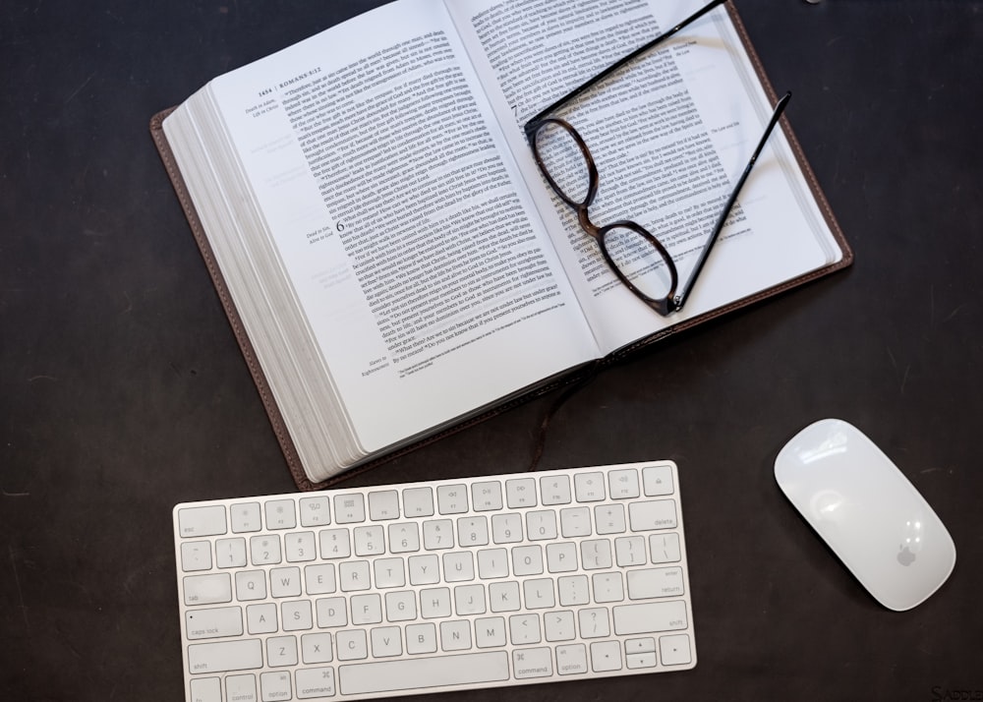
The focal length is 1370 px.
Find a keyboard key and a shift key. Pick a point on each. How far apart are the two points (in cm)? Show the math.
Keyboard key: pixel (423, 672), depth ≈ 73.1 cm
Shift key: pixel (225, 656), depth ≈ 72.7 cm
Gap in the image plane ≈ 10.5 cm
Depth gap = 73.1 − 72.7 = 0.4 cm
Distance = √(gap in the image plane² + depth gap²) = √(10.5² + 0.4²) = 10.5 cm
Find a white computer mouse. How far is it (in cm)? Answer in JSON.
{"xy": [867, 511], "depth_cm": 74.4}
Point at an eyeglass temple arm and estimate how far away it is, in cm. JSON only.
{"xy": [729, 204], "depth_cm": 75.2}
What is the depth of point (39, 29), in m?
0.768
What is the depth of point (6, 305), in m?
0.752
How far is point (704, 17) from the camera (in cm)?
77.4
